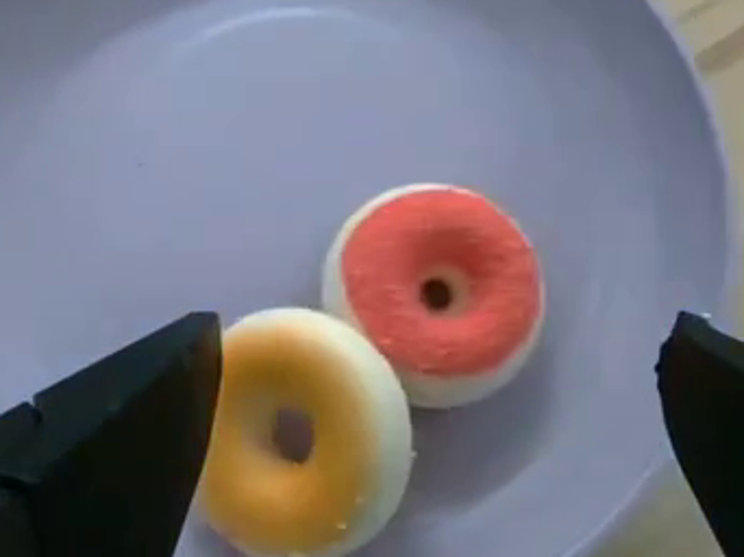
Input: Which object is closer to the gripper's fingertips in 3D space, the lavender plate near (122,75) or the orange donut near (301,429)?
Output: the orange donut
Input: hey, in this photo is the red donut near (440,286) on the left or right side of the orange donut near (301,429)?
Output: right
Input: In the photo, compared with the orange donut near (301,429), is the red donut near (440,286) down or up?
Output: up
